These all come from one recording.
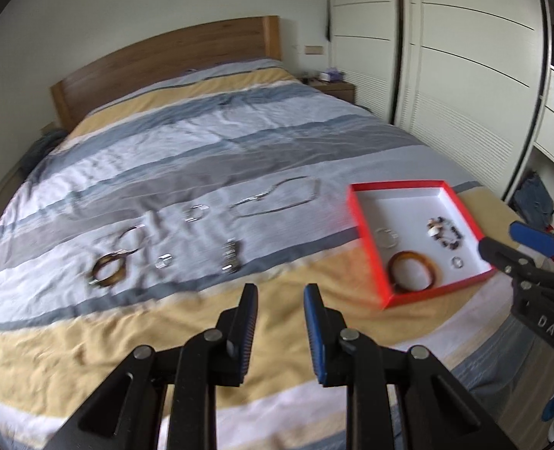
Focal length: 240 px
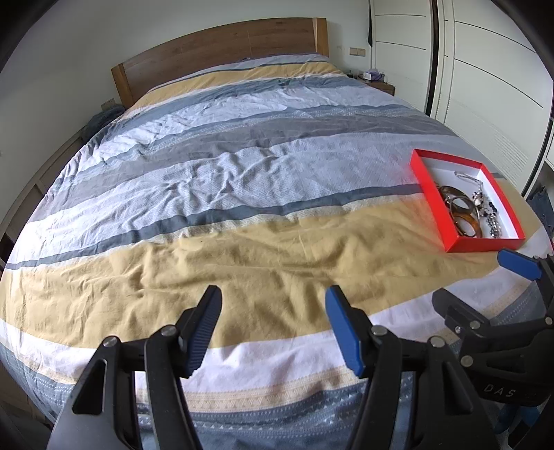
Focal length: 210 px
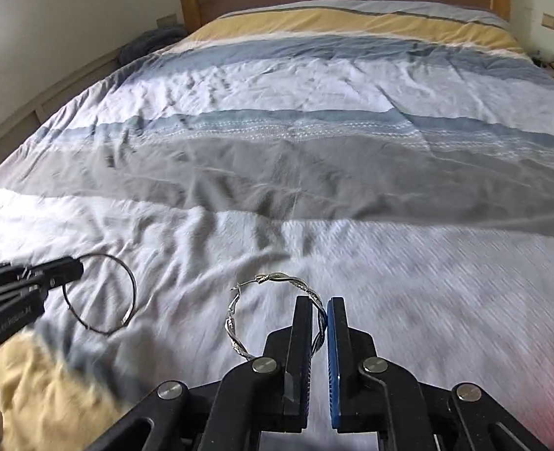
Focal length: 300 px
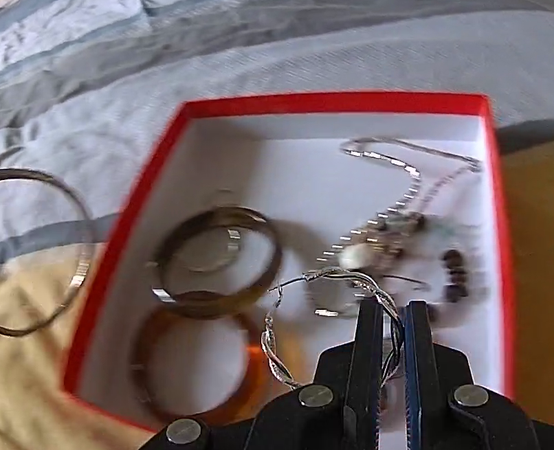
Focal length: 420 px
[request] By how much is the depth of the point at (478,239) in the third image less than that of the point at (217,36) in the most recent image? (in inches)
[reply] 8.3 in
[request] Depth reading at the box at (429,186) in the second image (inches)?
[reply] approx. 10.5 in
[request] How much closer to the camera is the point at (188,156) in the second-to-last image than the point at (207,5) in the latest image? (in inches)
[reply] 4.5 in
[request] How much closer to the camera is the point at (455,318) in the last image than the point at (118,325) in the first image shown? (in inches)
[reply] 2.5 in
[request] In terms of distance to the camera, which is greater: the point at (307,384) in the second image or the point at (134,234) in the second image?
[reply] the point at (134,234) in the second image
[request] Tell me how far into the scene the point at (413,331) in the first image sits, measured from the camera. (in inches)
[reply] approx. 9.0 in
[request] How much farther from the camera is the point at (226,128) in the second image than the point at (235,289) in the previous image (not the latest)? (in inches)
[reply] 11.4 in
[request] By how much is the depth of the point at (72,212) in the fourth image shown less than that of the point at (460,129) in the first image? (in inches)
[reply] 22.8 in
